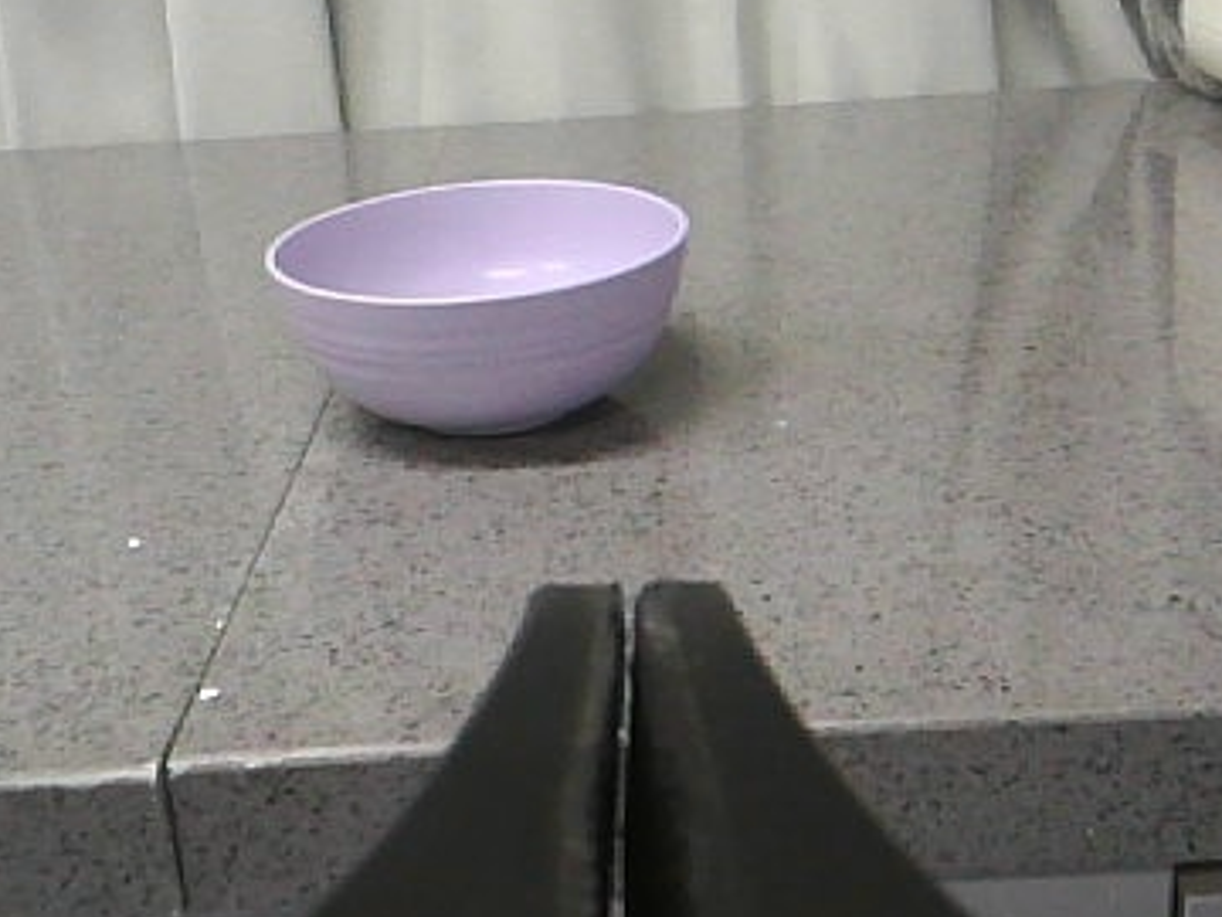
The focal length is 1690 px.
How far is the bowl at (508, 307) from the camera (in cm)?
50.7
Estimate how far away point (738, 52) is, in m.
0.98
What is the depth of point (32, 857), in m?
0.37
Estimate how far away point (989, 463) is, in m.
0.49
